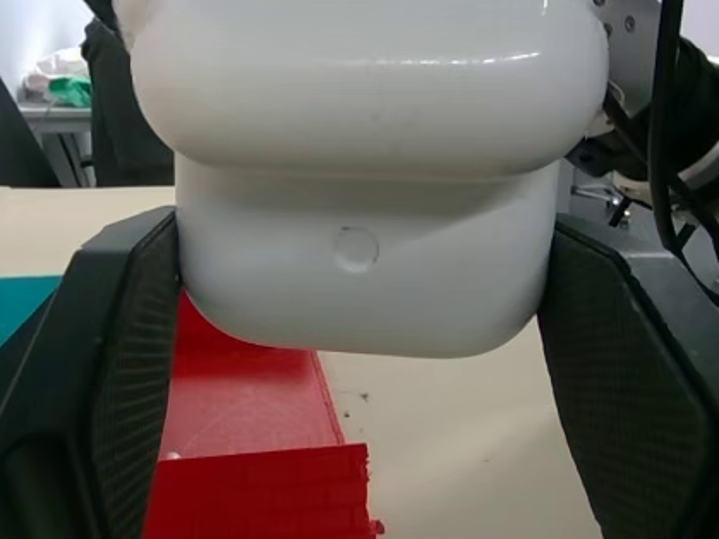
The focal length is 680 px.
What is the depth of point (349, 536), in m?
0.206
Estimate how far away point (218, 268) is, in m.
0.090
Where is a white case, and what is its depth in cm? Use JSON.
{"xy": [362, 153], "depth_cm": 7.6}
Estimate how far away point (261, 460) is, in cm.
18.9
